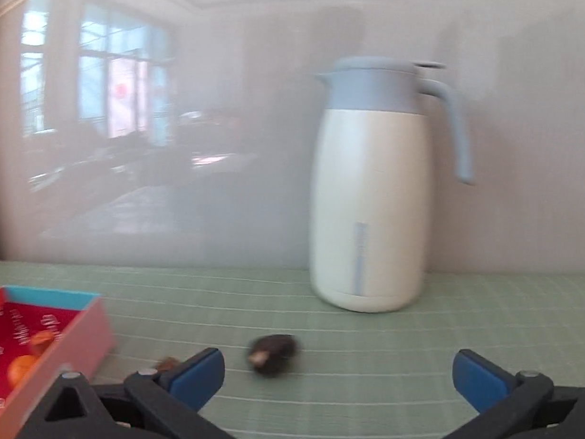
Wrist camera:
1. After releasing the white jug, which way in the camera image should the wrist move to get to the dark brown fruit seen at (272,353), right or left?
left
2. Sweeping a sheet leftward across the whole view, which ends up covered last: the dark brown fruit seen at (272,353) or the white jug?
the dark brown fruit
3. Compared with the dark brown fruit seen at (272,353), does the white jug have more room between it and the photo's bottom edge?
yes
